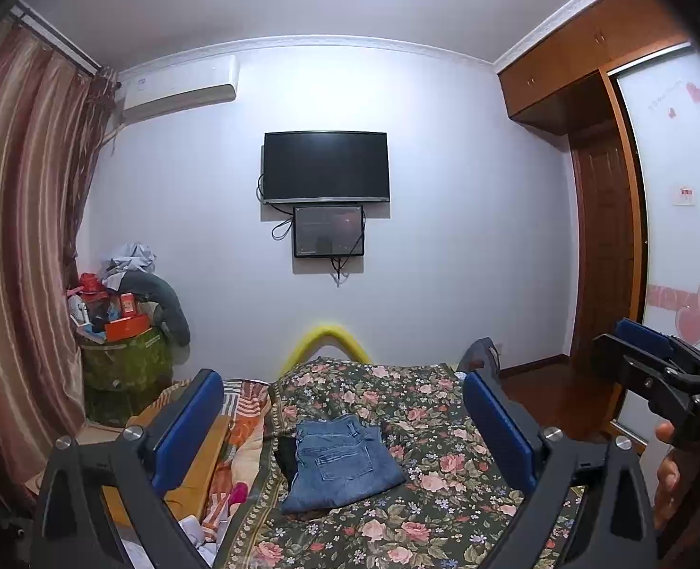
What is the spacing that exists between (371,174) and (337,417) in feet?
4.405

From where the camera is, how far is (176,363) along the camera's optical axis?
5.356 ft

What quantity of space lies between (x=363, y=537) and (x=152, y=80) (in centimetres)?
240.8

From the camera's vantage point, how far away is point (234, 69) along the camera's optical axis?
1.369m

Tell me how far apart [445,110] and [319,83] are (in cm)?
89.4

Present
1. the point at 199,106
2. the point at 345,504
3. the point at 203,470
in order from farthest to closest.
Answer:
the point at 199,106
the point at 203,470
the point at 345,504

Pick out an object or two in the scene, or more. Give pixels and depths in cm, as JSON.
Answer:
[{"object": "folded pants", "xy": [344, 462], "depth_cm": 55.4}, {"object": "floral bedspread", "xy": [441, 510], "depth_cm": 39.2}]

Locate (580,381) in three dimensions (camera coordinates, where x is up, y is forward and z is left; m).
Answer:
(-0.787, 1.728, -1.909)

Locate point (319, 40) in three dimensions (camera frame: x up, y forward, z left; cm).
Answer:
(173.7, 151.9, 20.4)

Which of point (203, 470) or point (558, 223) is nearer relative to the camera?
point (203, 470)

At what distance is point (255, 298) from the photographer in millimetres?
1681

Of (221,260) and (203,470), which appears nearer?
(203,470)

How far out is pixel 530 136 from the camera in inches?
72.47

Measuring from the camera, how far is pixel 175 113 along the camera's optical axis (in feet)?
4.739

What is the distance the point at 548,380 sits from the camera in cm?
187.6

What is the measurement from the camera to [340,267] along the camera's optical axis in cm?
174.2

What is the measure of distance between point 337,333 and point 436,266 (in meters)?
0.766

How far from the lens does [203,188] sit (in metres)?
1.547
